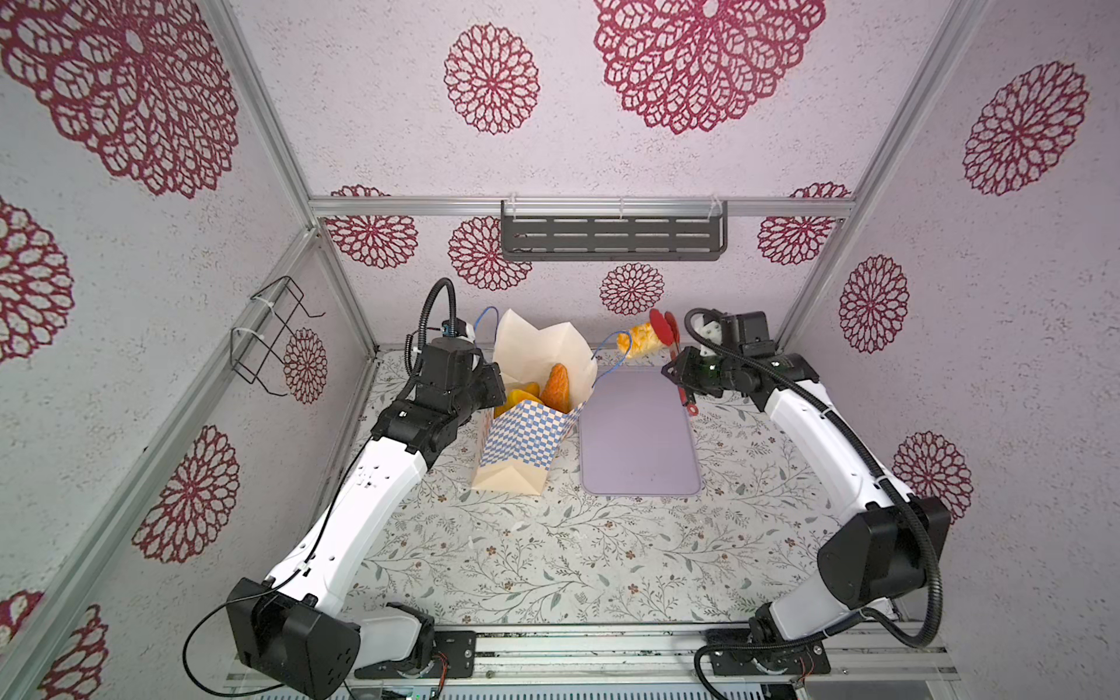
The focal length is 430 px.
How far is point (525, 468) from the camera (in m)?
0.88
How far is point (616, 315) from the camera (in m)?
1.22
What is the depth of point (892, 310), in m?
0.88
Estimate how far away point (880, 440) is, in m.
0.92
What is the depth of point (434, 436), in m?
0.52
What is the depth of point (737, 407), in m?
1.10
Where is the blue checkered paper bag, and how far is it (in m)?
(521, 444), 0.845 m
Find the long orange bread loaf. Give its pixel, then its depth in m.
(556, 395), 0.934 m
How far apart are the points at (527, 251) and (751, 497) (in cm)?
76.8
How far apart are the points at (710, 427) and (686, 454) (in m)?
0.11
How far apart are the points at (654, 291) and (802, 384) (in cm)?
65.5
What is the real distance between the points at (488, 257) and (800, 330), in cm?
87.1
